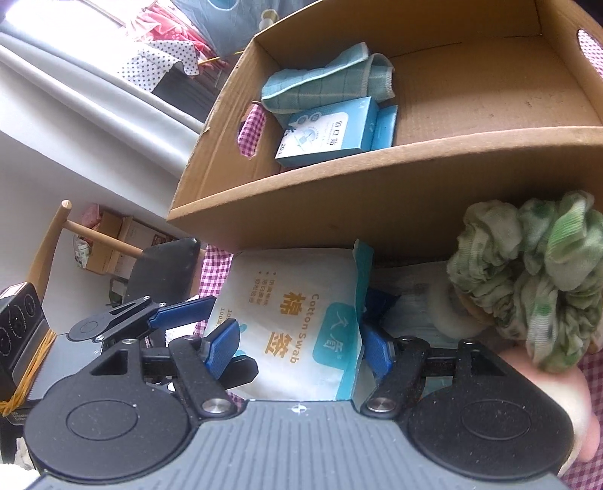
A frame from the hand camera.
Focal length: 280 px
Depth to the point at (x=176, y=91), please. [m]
Close to 1.105 metres.
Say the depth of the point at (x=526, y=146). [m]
I'd say 0.067 metres.
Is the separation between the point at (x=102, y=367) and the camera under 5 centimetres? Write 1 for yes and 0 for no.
0
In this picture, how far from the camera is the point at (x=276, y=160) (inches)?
It's 11.9 inches away.
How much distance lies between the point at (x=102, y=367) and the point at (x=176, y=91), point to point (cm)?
approx 143.7 centimetres
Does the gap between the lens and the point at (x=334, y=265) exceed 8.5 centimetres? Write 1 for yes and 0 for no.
1
